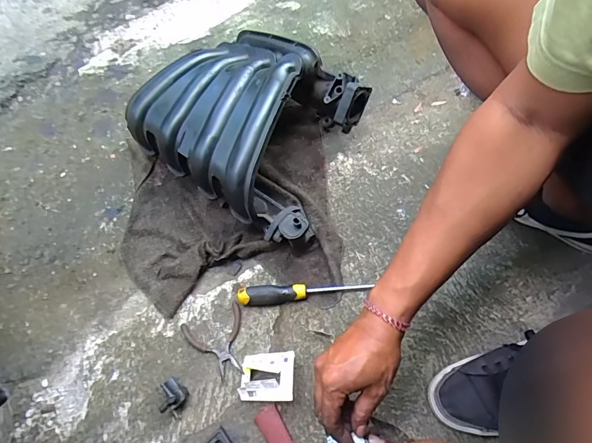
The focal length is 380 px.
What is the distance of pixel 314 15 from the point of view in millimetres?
977

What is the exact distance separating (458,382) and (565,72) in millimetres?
395

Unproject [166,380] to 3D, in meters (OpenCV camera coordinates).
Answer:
(-0.202, 0.250, 0.601)

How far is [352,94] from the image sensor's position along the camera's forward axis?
26.70 inches

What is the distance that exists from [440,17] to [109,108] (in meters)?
0.72

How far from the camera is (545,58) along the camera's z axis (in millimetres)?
290

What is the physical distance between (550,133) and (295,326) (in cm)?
44.1

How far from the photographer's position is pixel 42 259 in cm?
71.1

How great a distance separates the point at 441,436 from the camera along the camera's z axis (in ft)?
1.72

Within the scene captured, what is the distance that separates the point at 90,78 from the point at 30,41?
22.0cm

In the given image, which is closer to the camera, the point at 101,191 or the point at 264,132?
the point at 264,132

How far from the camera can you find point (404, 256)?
1.310ft

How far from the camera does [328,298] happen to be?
0.63 m

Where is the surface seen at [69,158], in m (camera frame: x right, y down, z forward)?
(-0.478, -0.134, 0.810)

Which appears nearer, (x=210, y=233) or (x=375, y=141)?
(x=210, y=233)

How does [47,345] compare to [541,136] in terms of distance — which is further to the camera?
[47,345]

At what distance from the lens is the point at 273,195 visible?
728mm

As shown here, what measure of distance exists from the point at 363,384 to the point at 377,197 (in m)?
0.40

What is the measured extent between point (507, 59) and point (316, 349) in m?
0.46

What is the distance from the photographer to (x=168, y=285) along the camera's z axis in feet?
2.18

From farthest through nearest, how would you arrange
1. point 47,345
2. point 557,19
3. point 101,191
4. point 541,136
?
point 101,191 → point 47,345 → point 541,136 → point 557,19

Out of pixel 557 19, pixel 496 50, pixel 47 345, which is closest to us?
pixel 557 19

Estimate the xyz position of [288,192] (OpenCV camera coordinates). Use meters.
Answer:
(-0.014, -0.055, 0.718)
